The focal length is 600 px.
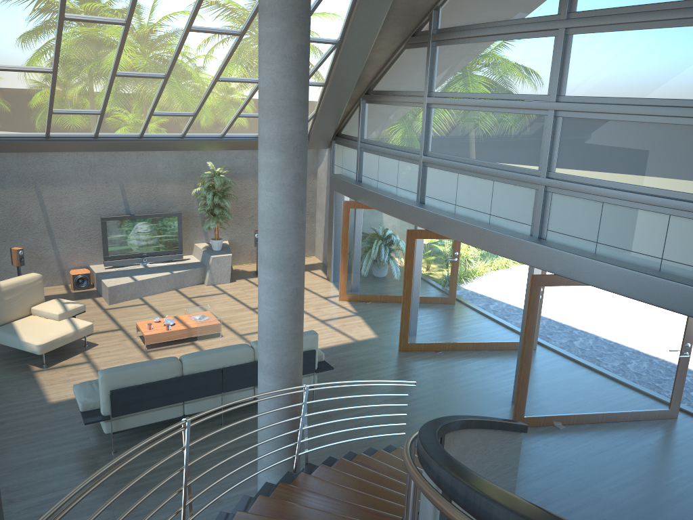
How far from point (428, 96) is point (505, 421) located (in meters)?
5.48

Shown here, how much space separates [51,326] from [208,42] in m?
4.71

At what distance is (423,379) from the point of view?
28.2 feet

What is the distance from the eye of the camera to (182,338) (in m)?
9.42

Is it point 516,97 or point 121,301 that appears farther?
point 121,301

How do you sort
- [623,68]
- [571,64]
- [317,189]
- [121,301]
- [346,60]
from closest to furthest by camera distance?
1. [623,68]
2. [571,64]
3. [346,60]
4. [121,301]
5. [317,189]

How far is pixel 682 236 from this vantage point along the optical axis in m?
5.95

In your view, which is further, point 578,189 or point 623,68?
point 578,189

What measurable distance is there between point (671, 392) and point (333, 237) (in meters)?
6.97

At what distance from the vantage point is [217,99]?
33.2 ft

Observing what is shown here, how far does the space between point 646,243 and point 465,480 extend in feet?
17.2

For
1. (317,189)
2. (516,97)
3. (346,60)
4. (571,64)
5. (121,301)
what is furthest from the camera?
(317,189)

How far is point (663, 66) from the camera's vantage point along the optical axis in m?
5.92

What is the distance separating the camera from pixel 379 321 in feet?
35.3

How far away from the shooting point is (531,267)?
7.53m

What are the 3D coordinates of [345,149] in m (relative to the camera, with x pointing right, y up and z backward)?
(-0.02, 2.29, -12.42)

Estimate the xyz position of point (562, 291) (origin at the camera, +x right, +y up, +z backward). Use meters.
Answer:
(2.52, -0.37, -7.03)

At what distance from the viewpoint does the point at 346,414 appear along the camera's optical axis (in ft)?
24.8

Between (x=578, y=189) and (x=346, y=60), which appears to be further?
(x=346, y=60)

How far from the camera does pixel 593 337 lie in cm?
727

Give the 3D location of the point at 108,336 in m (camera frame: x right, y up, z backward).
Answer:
(-3.81, -1.23, -9.61)

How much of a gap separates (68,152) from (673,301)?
10.5m

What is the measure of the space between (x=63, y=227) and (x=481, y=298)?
8.07 meters
